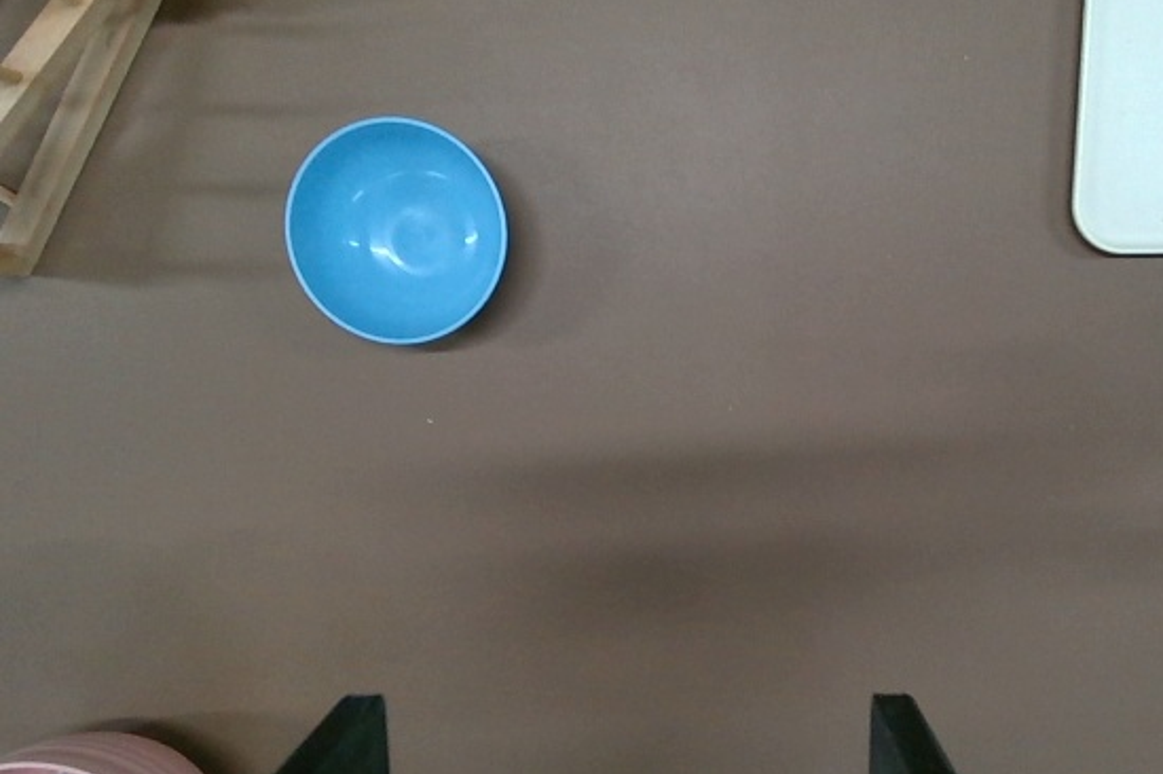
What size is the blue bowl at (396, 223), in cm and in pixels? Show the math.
True size ≈ 13.1 cm
Edges: (315, 149), (477, 311)
Size in pixels = √((477 - 315)² + (311 - 149)²) = 229 px
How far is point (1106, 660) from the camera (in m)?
0.58
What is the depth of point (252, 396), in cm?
55.3
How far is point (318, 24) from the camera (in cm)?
51.8
